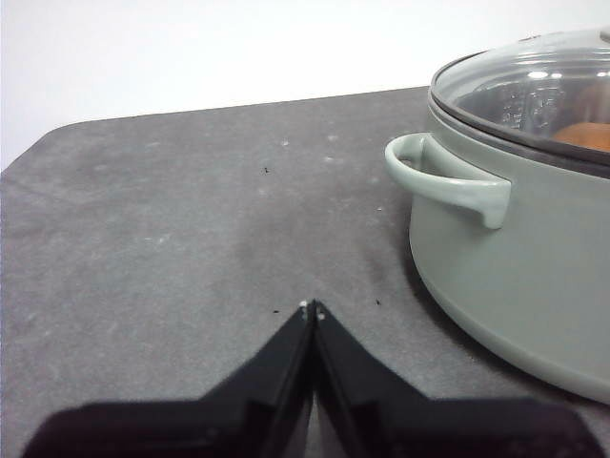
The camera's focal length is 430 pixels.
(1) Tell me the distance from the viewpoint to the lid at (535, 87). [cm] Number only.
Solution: 32.1
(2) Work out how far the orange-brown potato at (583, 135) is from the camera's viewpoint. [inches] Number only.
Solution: 11.3
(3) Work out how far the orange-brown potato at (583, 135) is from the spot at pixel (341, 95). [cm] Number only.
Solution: 50.8
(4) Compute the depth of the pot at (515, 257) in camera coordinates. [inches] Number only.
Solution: 8.1
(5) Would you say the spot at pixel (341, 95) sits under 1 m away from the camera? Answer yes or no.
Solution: Yes
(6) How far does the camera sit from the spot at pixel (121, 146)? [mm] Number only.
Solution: 610
